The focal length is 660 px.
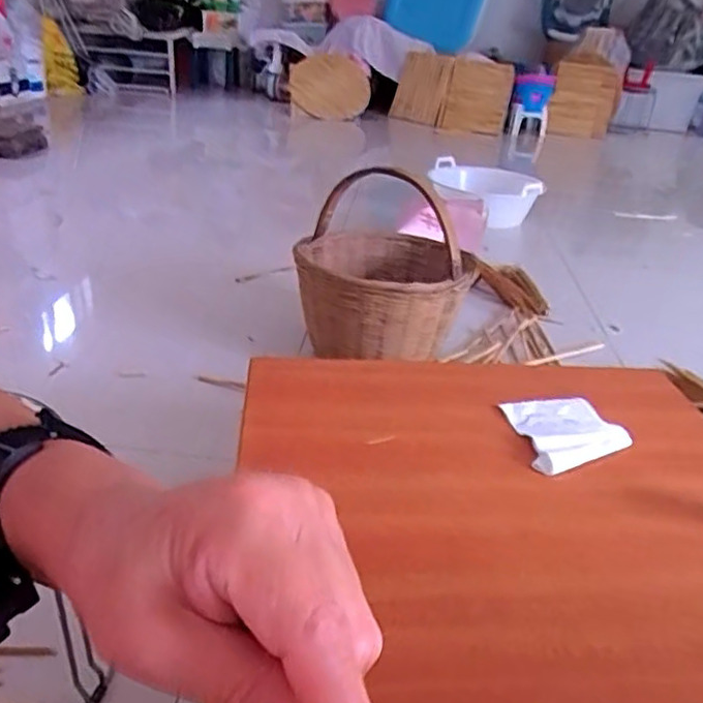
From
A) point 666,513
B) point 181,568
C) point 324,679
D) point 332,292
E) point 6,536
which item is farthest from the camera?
point 332,292

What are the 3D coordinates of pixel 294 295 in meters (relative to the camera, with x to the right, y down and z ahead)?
(-0.200, -0.197, 2.314)

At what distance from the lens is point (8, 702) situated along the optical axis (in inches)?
30.87

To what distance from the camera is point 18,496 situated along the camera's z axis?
0.260 metres

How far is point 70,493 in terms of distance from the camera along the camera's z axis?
0.803ft

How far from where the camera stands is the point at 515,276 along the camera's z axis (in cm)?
217.2

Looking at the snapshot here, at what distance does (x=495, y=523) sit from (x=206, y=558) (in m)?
0.671

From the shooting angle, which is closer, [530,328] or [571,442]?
[571,442]

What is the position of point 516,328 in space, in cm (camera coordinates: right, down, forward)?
(49.1, -6.9, 197.5)

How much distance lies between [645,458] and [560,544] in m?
0.229

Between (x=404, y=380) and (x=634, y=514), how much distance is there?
0.410 meters

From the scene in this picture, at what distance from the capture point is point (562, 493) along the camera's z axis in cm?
84.8

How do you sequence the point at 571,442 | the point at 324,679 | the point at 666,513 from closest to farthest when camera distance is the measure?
the point at 324,679 → the point at 666,513 → the point at 571,442

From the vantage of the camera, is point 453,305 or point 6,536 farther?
point 453,305

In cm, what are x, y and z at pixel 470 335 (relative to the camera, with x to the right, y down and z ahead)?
(34.9, -4.7, 193.3)

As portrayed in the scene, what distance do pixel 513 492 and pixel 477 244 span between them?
1.797 metres

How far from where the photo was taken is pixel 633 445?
0.947 meters

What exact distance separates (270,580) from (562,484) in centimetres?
76.2

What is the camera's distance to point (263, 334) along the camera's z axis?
95.26 inches

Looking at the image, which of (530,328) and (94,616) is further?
(530,328)

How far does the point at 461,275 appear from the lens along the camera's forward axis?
152.8 cm

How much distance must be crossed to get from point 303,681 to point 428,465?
71.4cm

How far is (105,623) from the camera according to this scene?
19.2cm
